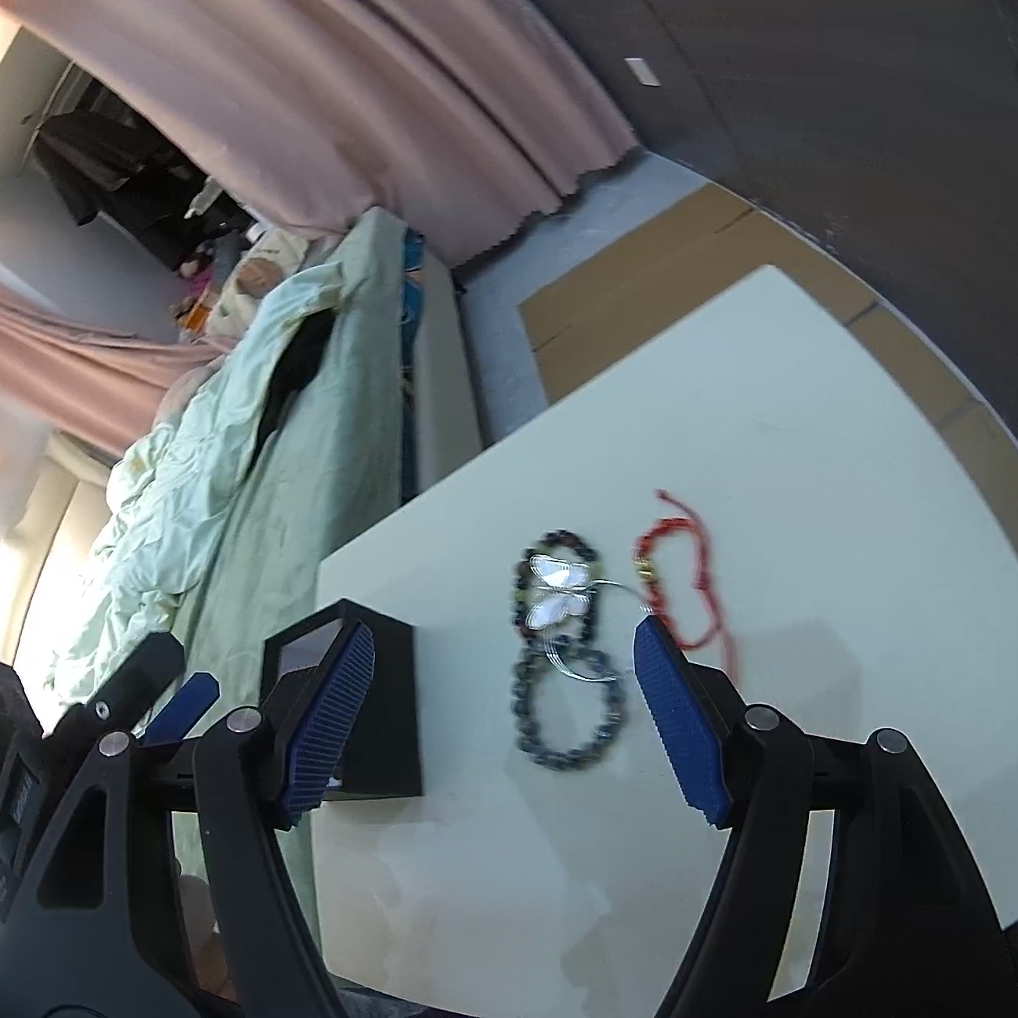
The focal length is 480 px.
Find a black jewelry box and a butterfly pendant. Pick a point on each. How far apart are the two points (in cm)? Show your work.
Black jewelry box: at (380, 765), depth ≈ 23.4 cm
Butterfly pendant: at (563, 581), depth ≈ 25.4 cm
Offset in the image plane ≈ 14.4 cm
Depth offset = 25.4 - 23.4 = 2.0 cm
Straight-line distance = √(offset in the image plane² + depth offset²) = √(14.4² + 2.0²) = 14.5 cm
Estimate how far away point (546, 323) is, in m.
1.193
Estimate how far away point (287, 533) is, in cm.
53.3
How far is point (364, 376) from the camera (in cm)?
71.1
